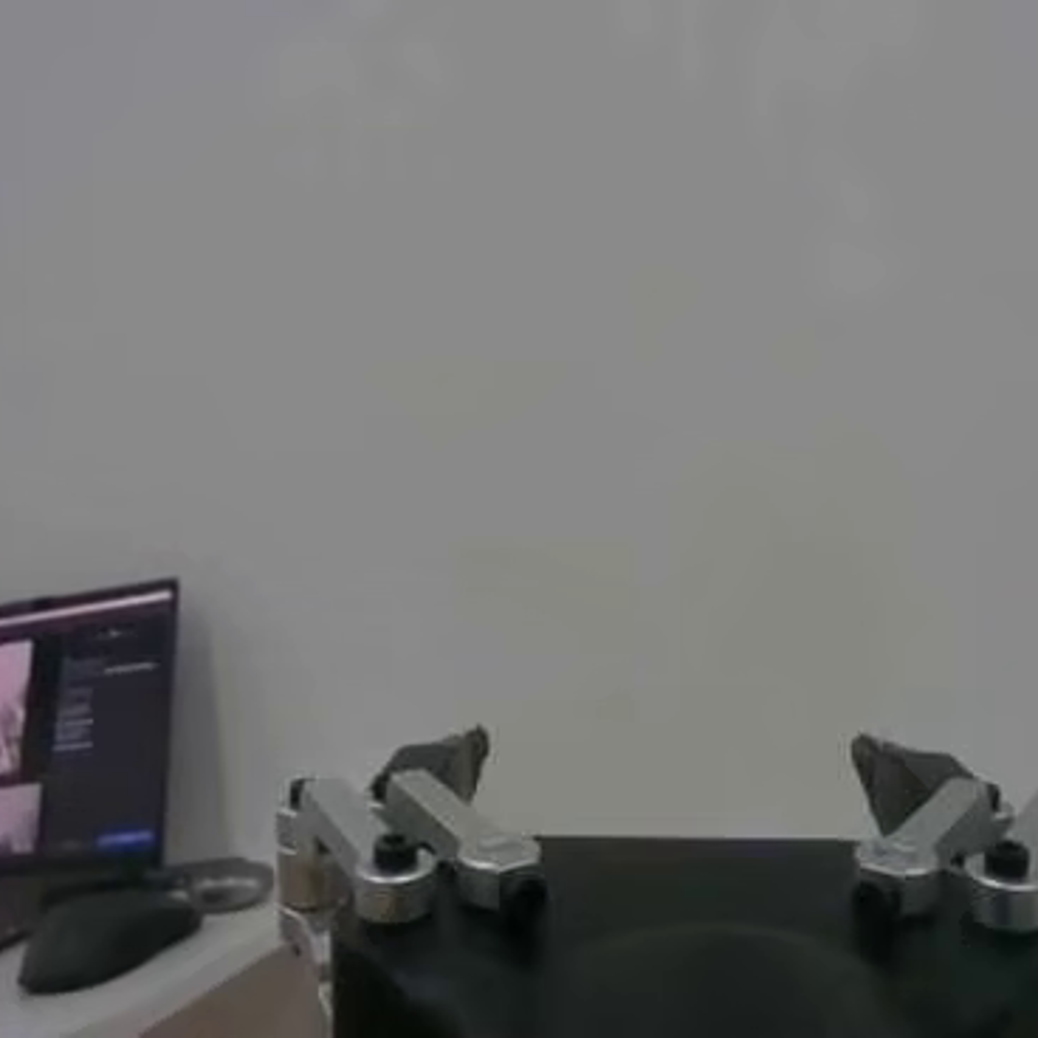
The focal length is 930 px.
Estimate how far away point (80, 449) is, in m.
0.851
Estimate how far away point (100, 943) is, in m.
0.513
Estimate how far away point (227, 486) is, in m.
0.817
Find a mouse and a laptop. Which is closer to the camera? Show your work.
Mouse: pixel (105, 932), depth ≈ 51.7 cm
Laptop: pixel (4, 743), depth ≈ 79.7 cm
Comparison: 51.7 < 79.7
Closer: mouse
